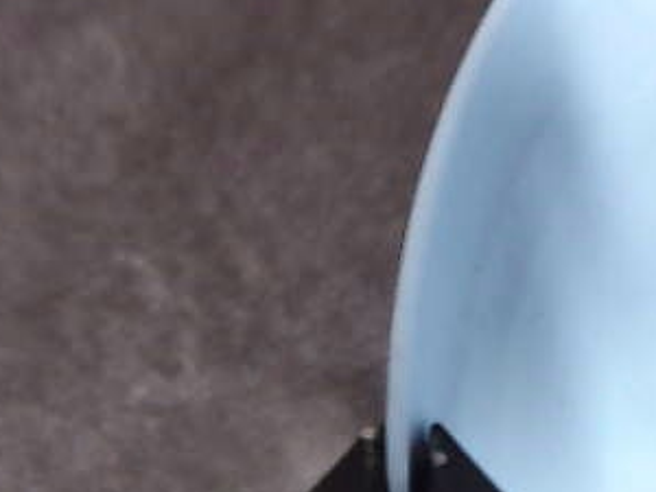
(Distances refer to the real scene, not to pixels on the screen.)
distance between point (x=241, y=239) and point (x=136, y=143): 2.1 cm
point (x=611, y=486) depth value: 14.7 cm
point (x=206, y=429) to point (x=611, y=486) dist: 6.2 cm
point (x=206, y=429) depth from viewpoint: 15.2 cm
point (x=300, y=206) depth from viewpoint: 15.0 cm
measured depth of point (x=241, y=239): 15.0 cm
distance from point (x=488, y=25) to point (x=300, y=206): 3.9 cm
